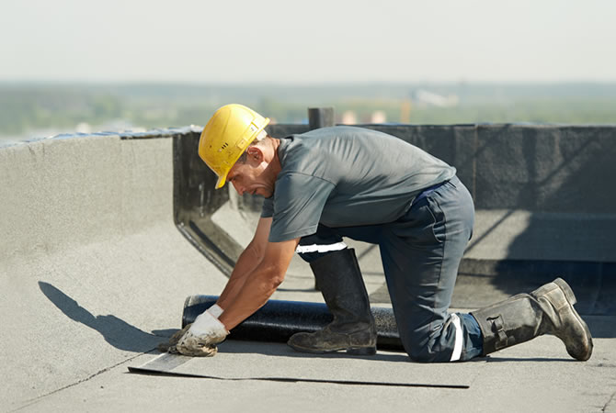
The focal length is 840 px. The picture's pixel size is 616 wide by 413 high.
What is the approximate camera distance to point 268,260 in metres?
4.10

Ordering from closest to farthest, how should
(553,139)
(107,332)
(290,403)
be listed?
1. (290,403)
2. (107,332)
3. (553,139)

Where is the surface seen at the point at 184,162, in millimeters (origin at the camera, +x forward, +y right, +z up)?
(7383, -1093, 386)

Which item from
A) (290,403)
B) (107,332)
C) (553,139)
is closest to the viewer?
(290,403)

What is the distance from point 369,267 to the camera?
7559mm

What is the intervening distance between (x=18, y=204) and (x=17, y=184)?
119 mm

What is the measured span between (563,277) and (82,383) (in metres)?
4.39

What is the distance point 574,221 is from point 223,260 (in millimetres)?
3034

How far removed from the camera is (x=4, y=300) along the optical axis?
4.71 meters

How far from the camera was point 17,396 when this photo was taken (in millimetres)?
3887

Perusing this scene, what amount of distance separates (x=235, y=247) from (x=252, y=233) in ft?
1.78

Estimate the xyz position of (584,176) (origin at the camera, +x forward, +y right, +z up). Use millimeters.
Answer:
(7266, 2404, 260)

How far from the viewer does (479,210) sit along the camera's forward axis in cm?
752

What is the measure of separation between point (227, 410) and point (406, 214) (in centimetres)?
140

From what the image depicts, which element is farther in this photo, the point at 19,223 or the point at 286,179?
the point at 19,223

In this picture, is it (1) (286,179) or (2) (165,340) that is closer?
(1) (286,179)

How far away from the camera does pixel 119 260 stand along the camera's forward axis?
6.00m

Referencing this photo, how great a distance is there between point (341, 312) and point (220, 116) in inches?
50.9

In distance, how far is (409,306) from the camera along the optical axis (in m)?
4.44

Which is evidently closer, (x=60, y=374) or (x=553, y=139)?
(x=60, y=374)

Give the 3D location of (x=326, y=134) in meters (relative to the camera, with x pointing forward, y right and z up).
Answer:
(4.33, 0.10, 0.37)

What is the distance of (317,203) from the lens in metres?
4.07

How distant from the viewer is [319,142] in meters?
4.23
